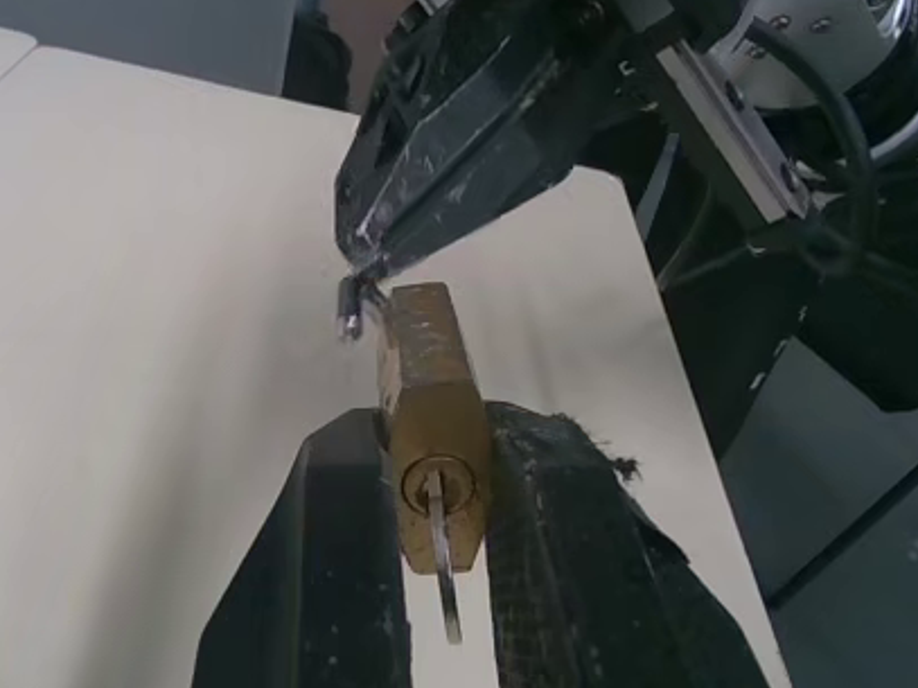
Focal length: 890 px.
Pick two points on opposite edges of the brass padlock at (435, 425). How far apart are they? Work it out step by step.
True span ~ 3.5 cm
Edge pixels: (421, 285), (450, 572)
Apparent span = sqrt((450 - 421)**2 + (572 - 285)**2) = 288 px
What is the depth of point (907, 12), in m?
0.247
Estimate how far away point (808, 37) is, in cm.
24.3
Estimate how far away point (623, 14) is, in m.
0.142
